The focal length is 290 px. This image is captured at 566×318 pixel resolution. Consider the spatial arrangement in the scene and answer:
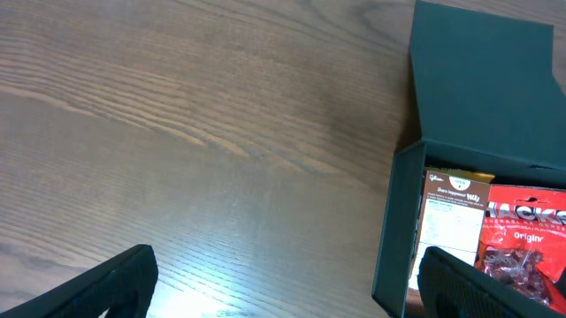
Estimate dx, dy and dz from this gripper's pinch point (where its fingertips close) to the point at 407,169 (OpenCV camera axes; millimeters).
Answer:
(140, -23, 231)

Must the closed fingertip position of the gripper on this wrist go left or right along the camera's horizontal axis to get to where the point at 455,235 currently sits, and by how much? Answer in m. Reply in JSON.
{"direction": "right", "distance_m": 0.172}

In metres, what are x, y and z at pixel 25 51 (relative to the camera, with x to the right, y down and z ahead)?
(-0.376, -0.156, 0.411)

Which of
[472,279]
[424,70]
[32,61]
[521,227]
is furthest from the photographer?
[32,61]

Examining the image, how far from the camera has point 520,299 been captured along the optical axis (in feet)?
0.20

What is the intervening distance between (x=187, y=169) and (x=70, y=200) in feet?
0.52

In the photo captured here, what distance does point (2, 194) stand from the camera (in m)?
0.37

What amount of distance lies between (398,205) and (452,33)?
0.28 metres

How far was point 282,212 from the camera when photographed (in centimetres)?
36.6

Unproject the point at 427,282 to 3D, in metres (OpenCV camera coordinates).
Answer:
(0.045, 0.039, 0.090)

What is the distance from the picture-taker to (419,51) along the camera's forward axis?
15.81 inches

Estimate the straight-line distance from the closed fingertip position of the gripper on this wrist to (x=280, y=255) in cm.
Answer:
27.5

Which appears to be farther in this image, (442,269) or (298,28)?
(298,28)

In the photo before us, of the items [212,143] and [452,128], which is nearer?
[452,128]

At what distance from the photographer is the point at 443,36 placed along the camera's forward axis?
412mm

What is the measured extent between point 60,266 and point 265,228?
26.0cm

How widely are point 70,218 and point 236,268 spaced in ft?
0.74

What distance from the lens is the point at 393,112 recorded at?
391 mm

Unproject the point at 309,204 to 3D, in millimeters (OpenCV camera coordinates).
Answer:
(31, 58, 368)

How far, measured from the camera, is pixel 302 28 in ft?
1.37

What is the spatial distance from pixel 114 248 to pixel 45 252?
0.09 meters

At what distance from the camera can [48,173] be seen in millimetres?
377

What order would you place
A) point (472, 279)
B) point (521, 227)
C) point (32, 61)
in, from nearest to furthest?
1. point (472, 279)
2. point (521, 227)
3. point (32, 61)

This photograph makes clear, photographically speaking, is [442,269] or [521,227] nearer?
[442,269]

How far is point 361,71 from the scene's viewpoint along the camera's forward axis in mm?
403

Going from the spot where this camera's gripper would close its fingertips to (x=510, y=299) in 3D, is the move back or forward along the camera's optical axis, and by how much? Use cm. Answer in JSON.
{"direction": "back", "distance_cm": 3.5}

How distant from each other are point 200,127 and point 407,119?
280 mm
